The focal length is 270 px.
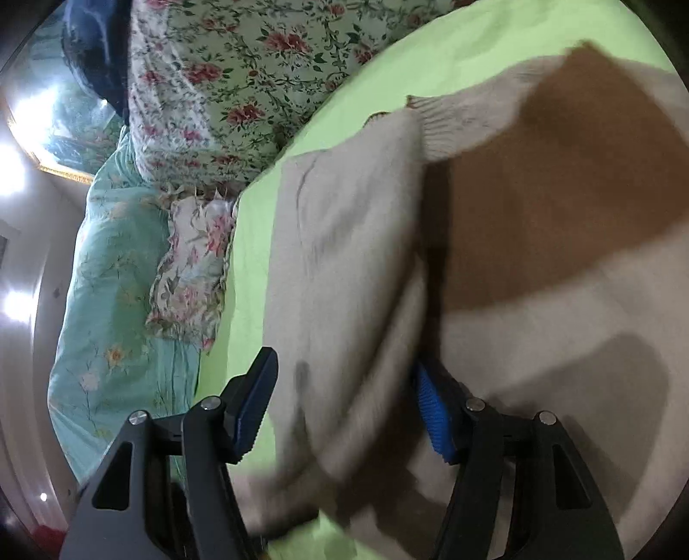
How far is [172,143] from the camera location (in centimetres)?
37.4

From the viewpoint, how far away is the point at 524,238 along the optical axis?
0.091 m

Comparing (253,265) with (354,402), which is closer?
(354,402)

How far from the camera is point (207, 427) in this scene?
6.3cm

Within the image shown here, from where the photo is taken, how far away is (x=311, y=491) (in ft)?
0.360

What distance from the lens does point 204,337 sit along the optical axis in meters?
0.655

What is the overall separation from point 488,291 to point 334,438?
0.096 meters

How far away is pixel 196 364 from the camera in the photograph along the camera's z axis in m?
0.667

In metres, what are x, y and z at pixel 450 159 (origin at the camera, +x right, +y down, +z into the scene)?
(0.058, -0.067, 0.124)

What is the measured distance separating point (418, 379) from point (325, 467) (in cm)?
6.4

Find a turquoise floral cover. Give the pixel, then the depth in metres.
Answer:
(116, 301), 0.515 metres

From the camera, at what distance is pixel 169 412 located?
586mm

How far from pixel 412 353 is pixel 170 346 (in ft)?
2.484

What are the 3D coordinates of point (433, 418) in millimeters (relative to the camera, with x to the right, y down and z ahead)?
(31, 46, 80)

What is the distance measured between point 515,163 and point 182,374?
82.0 cm

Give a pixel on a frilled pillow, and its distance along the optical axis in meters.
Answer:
[193,267], 0.579 meters

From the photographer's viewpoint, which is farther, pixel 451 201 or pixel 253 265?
pixel 253 265

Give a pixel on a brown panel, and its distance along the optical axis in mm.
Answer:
(550,206), 81 mm

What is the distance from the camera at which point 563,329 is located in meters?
0.073
